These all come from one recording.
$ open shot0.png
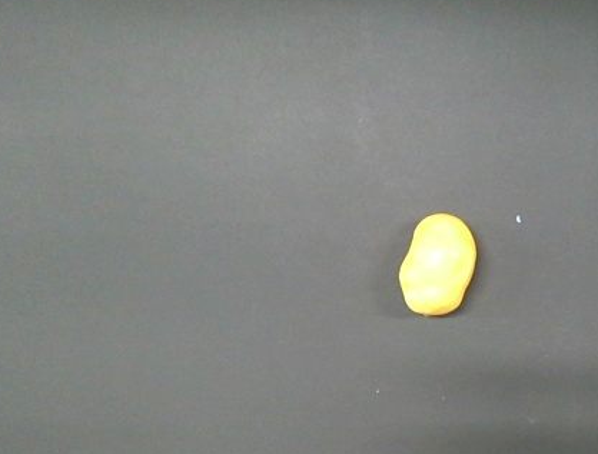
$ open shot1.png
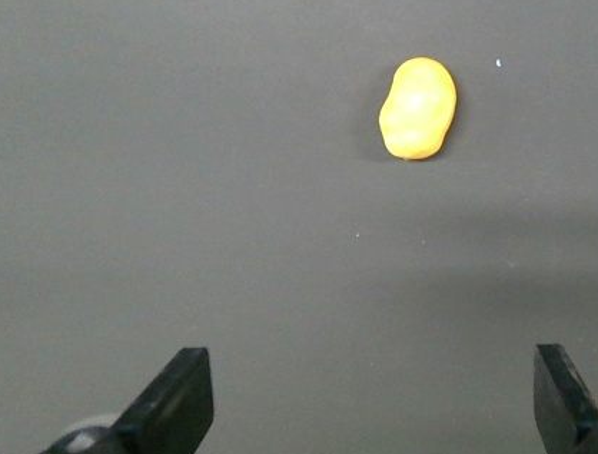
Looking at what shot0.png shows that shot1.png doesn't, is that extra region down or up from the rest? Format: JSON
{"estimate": "up"}
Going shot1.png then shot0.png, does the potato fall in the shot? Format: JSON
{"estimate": "yes"}
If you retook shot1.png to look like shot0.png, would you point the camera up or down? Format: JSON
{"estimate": "up"}
